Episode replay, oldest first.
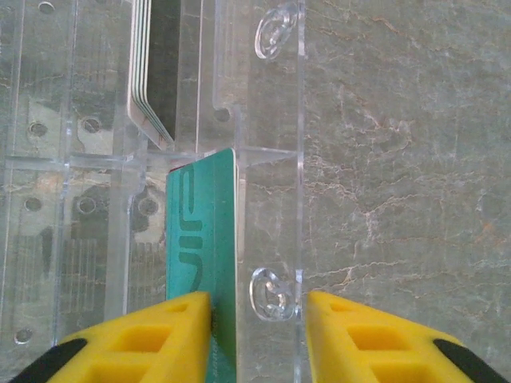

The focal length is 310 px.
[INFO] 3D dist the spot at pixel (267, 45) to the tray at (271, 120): 5.1 cm
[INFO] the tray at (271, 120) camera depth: 20.9 cm
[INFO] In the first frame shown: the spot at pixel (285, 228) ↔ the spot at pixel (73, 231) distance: 12.2 cm
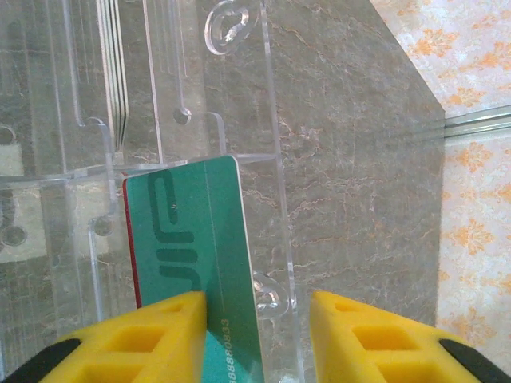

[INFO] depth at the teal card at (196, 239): 9.3 cm
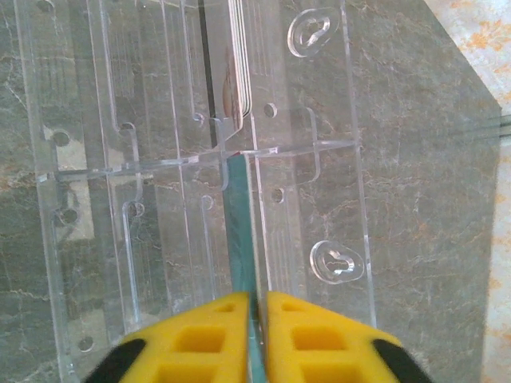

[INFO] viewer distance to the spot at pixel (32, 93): 14.1 cm
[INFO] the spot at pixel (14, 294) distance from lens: 13.4 cm
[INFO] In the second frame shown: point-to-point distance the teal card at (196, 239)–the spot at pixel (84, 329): 3.5 cm
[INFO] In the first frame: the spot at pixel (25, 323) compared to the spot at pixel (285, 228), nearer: The spot at pixel (25, 323)
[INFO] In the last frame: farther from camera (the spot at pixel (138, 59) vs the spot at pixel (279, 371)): The spot at pixel (138, 59)
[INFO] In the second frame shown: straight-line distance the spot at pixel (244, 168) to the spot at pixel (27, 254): 13.3 cm
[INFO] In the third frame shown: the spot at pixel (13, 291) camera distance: 13.4 cm
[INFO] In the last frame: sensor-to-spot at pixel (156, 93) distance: 17.5 cm
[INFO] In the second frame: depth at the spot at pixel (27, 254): 13.4 cm
